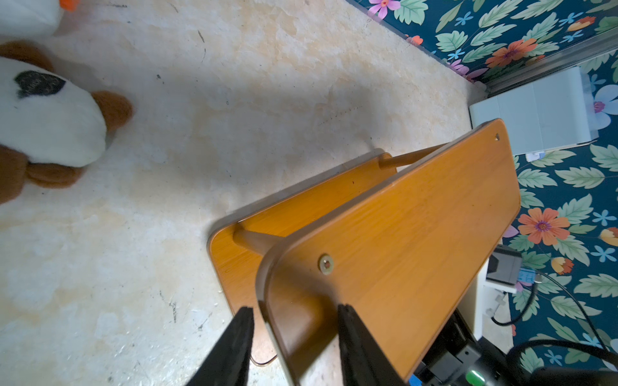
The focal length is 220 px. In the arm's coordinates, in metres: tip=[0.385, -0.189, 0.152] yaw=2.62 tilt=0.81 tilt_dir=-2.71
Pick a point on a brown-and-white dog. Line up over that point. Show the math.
Brown-and-white dog: pixel (50, 123)
Where the gripper would land: (299, 315)
Error right in the image ~ -0.120 m
Error up in the image ~ 0.099 m
Image right, in the arm's axes = (cos(yaw), sin(yaw)) = (cos(2.62), sin(2.62)) = (-0.867, 0.498)
Image up, in the arm's axes = (-sin(yaw), cos(yaw)) = (-0.498, -0.867)
Move = error right * image right + error up * image up = -0.120 * (-0.867, 0.498) + 0.099 * (-0.498, -0.867) = (0.055, -0.146) m
Target = tip + move = (0.385, -0.189) + (0.055, -0.146) = (0.440, -0.335) m
Length of the move = sqrt(0.055**2 + (-0.146)**2) = 0.156 m
Already lined up (within 0.02 m)? 0.156 >= 0.02, so no
